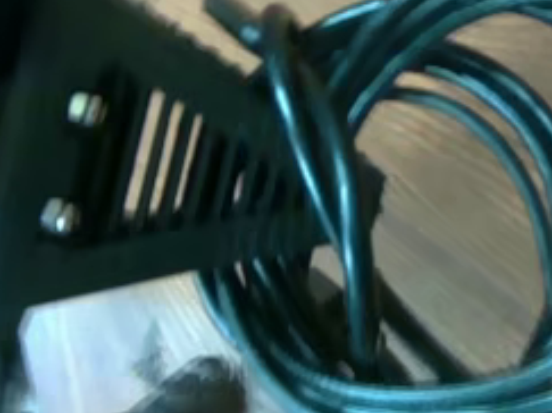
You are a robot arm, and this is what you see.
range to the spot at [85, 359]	70.8 cm
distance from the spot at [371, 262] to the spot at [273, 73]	4.4 cm
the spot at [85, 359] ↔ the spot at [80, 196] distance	58.0 cm
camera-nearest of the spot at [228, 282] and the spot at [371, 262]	the spot at [371, 262]
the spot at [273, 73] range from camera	15.4 cm
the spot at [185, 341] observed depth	54.2 cm
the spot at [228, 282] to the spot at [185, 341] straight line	38.2 cm
